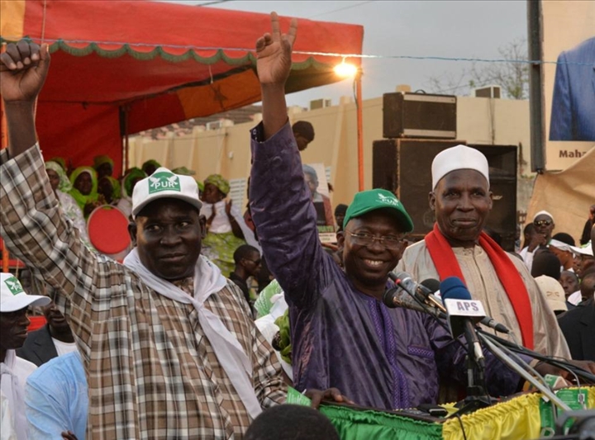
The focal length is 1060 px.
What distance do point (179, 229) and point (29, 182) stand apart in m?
0.77

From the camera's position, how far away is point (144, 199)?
4008 millimetres

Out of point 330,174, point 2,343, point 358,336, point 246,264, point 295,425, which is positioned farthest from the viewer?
point 330,174

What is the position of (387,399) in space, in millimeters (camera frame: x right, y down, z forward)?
(327, 653, 3848)

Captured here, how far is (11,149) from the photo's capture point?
11.2 feet

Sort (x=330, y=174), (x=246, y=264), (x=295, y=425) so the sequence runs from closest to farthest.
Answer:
(x=295, y=425), (x=246, y=264), (x=330, y=174)

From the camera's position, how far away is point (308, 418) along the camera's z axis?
252cm

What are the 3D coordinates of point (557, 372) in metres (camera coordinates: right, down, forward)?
(0.87, 0.51, 3.55)

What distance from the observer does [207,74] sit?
14.0 m

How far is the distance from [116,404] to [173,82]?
11.2 meters

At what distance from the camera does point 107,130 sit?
16.3m

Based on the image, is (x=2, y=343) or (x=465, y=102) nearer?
(x=2, y=343)

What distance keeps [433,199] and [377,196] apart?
0.95 metres

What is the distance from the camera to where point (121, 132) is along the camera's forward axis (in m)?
16.5

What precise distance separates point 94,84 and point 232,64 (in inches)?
165

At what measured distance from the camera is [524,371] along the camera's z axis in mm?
2941

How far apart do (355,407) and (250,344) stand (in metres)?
0.91

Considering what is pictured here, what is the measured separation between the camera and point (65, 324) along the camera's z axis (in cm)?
688

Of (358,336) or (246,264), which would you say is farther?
(246,264)

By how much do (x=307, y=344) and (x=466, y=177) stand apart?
4.43 ft

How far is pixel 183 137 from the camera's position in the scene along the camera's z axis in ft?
115

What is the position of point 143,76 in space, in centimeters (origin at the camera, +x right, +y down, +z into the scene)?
(-205, -191, 1404)

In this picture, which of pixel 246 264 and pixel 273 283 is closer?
pixel 273 283
